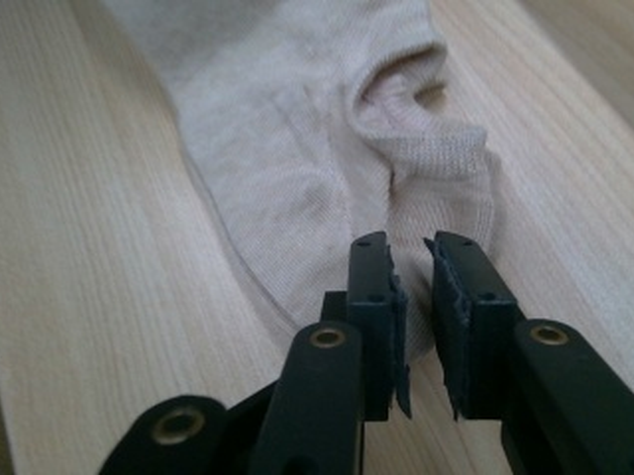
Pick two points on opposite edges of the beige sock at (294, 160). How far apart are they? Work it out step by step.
True size ~ 6.6 cm
Endpoints: (215, 202), (415, 98)
Apparent size = sqrt((415 - 215)**2 + (202 - 98)**2) = 225 px
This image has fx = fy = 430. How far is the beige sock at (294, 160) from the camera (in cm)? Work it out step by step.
Depth = focal length * true size / apparent size = 430 * 6.6 / 225 = 12.6 cm
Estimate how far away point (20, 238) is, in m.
0.136
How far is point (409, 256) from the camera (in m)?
0.108
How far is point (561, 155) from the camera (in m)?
0.130
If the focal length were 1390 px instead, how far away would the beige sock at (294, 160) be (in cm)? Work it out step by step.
Depth = focal length * true size / apparent size = 1390 * 6.6 / 225 = 40.8 cm
